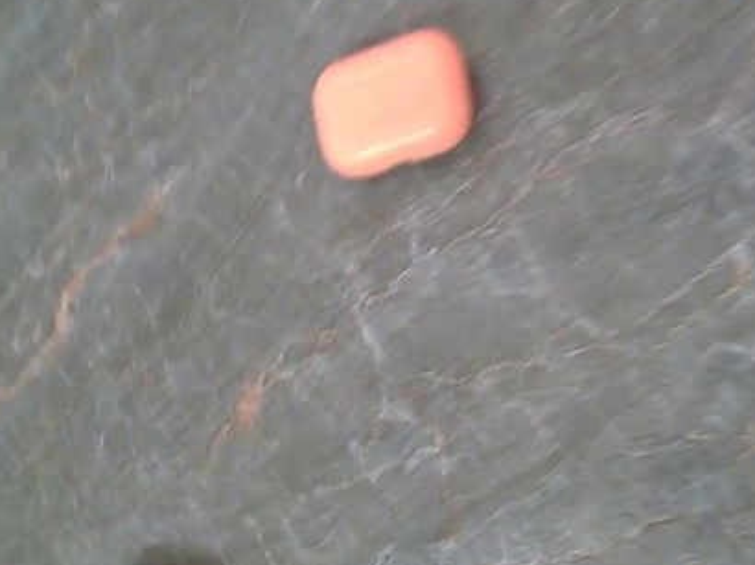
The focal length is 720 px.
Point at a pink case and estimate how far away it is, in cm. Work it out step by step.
Position in the image: (394, 103)
Edges: (315, 130), (469, 78)
Span in pixels = sqrt((469 - 315)^2 + (130 - 78)^2) = 163 px
True span: about 6.1 cm
Distance from the camera = focal length * true span / span in pixels = 720 * 6.1 / 163 = 26.9 cm
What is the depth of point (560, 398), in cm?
25.2
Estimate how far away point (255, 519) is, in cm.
29.4
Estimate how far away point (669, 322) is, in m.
0.24
